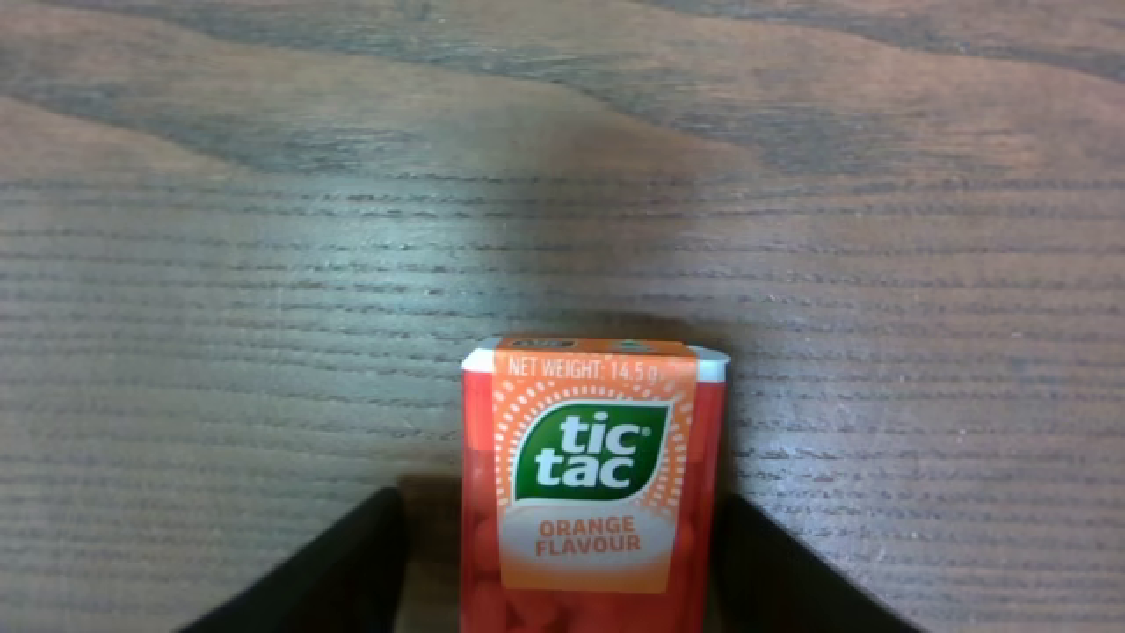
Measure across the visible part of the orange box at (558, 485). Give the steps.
Actual size ≈ 3.6 cm
Edge pixels: (463, 484), (713, 487)
Size in pixels = sqrt((713 - 463)^2 + (487 - 484)^2) = 250 px
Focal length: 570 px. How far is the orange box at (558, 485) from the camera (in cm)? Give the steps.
Distance = focal length * actual size / size in pixels = 570 * 3.6 / 250 = 8.2 cm
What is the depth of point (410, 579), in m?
0.097
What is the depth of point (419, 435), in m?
0.092
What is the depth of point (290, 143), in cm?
8.8
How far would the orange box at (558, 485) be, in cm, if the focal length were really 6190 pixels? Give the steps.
Distance = focal length * actual size / size in pixels = 6190 * 3.6 / 250 = 89.1 cm
